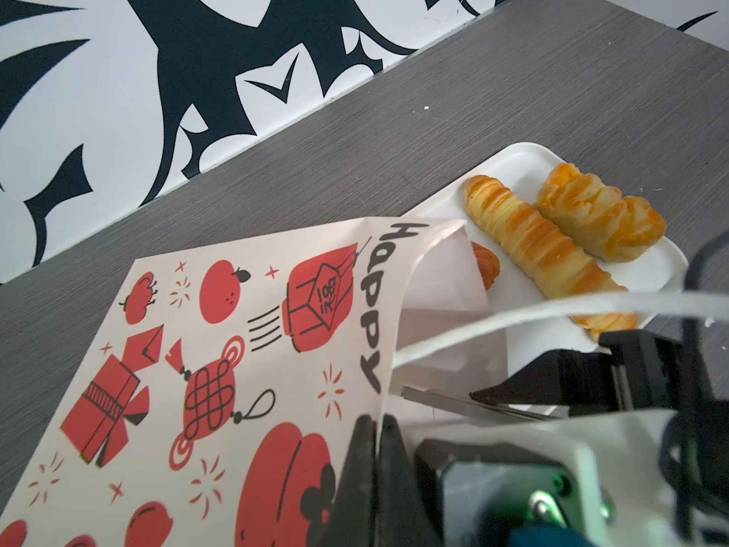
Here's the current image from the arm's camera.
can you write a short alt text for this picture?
a robot gripper holds a white paper bag with red festive drawings beside a plate of golden pastries on a grey table.
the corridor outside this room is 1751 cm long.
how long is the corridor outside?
1751 cm
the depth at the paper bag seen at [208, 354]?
It's about 7.0 inches away.
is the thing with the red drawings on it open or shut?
open
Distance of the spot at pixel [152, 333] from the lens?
The spot at pixel [152, 333] sits about 8.2 inches away.
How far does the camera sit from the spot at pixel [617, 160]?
14.1 inches, roughly.
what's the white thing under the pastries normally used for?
it's used for holding or serving food.
